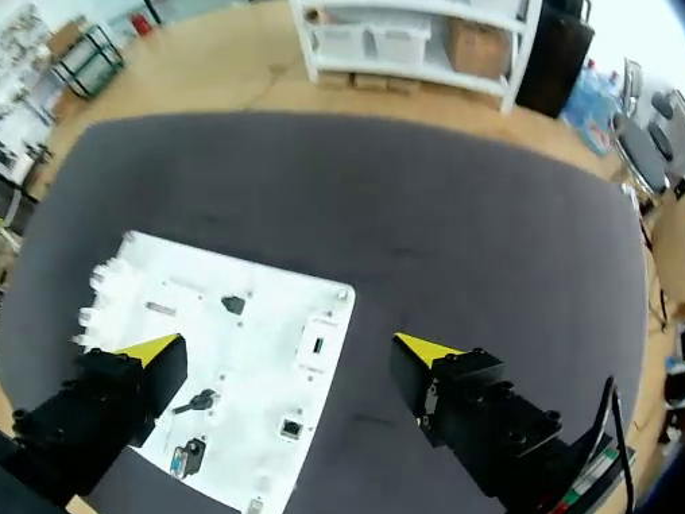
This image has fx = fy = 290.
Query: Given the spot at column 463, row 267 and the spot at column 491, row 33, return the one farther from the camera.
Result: spot at column 491, row 33
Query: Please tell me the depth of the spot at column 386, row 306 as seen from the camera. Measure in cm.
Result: 25.9
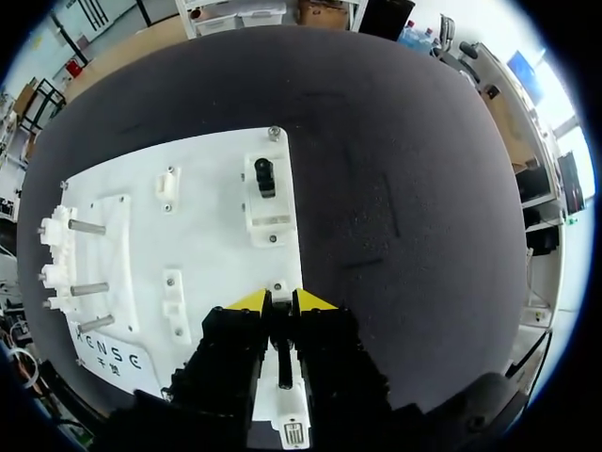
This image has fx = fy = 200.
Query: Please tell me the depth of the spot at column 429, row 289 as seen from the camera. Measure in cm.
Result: 14.0
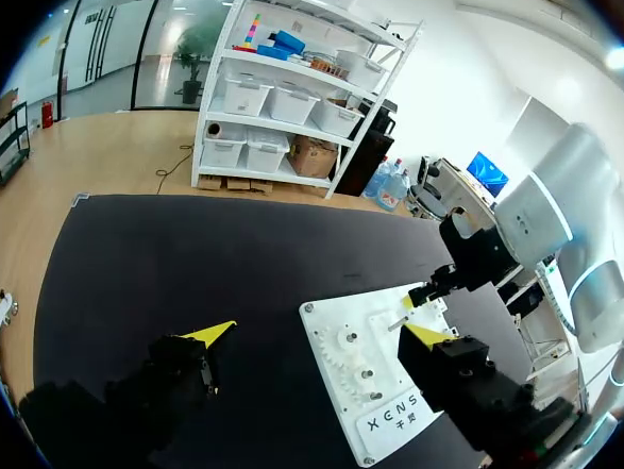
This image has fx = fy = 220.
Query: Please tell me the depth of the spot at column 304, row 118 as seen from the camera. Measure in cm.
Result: 129.2
